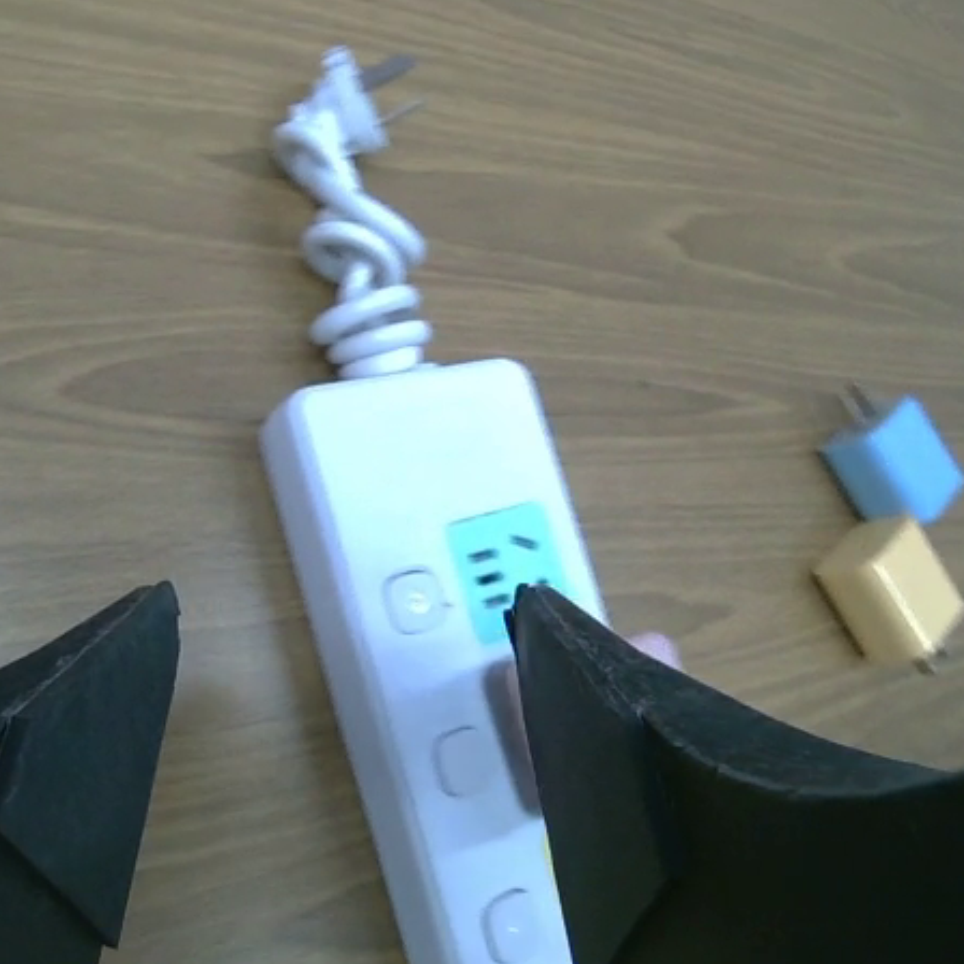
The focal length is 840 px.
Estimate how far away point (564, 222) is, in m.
0.314
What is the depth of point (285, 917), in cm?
21.1
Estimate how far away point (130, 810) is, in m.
0.123
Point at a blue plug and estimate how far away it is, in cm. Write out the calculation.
Location: (894, 459)
Endpoints: (849, 393), (928, 521)
Span in the image = sqrt((928 - 849)^2 + (521 - 393)^2) = 150 px
Physical span: about 6.0 cm
Distance = focal length * physical span / span in the image = 840 * 6.0 / 150 = 33.6 cm
